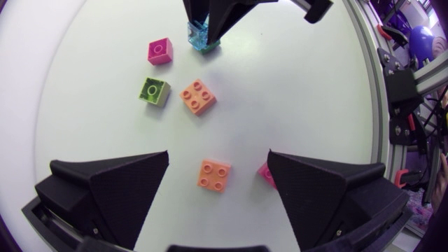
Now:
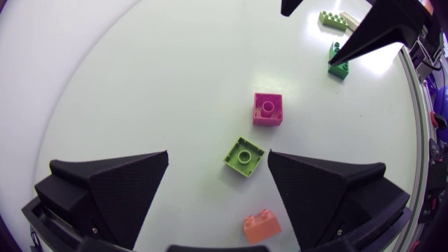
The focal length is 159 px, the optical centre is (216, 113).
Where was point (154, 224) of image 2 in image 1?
hidden
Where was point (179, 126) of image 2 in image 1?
[111, 85]
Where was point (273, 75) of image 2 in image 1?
[171, 26]
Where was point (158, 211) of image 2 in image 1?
[107, 151]
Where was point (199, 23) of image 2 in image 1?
[122, 8]
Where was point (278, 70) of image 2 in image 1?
[175, 21]
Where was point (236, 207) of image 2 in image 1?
[151, 130]
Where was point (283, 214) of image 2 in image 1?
[187, 129]
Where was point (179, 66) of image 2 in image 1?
[109, 45]
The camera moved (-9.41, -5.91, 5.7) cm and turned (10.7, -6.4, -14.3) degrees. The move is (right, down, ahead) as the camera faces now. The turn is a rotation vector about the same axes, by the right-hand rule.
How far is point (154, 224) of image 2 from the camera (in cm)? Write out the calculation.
Match in image 1: hidden, so can't triangulate
Estimated depth ≈ 14.9 cm
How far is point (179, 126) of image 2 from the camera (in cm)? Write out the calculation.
Match in image 1: (111, 85)
Lens distortion: too large to triangulate
Estimated depth ≈ 19.6 cm
